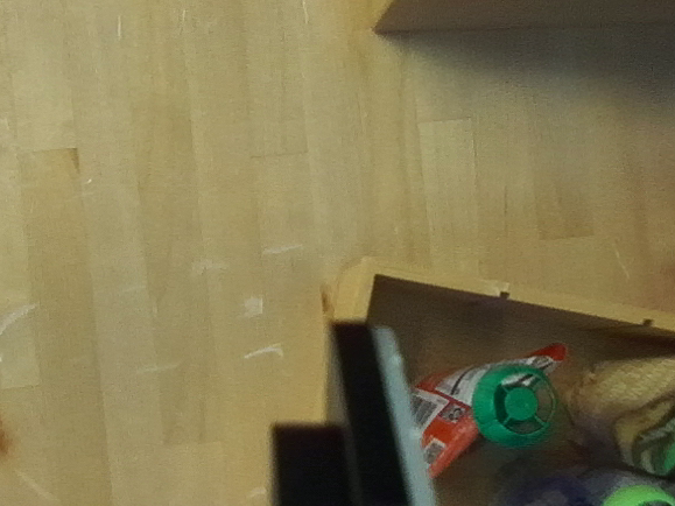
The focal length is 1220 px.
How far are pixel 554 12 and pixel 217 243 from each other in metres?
0.196

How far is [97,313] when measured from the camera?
1.925 feet

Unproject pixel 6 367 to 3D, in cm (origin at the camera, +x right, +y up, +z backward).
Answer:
(-16.0, -5.5, -57.7)

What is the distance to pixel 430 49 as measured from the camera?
2.055 ft

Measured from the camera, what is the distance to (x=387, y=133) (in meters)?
0.619

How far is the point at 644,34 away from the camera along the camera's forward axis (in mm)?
645

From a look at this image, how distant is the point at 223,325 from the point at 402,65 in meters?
0.158

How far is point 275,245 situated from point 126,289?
0.251 feet

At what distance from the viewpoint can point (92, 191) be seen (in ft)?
1.942

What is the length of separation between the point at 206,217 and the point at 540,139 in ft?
0.567

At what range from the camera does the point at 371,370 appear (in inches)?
6.03

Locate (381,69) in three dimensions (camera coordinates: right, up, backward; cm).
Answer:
(2.1, 9.1, -62.1)

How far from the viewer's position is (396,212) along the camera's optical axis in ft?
2.021

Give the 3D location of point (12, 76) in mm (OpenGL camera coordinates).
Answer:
(-158, 85, -591)

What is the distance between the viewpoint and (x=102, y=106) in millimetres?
597

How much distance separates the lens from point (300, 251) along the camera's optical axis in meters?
0.606
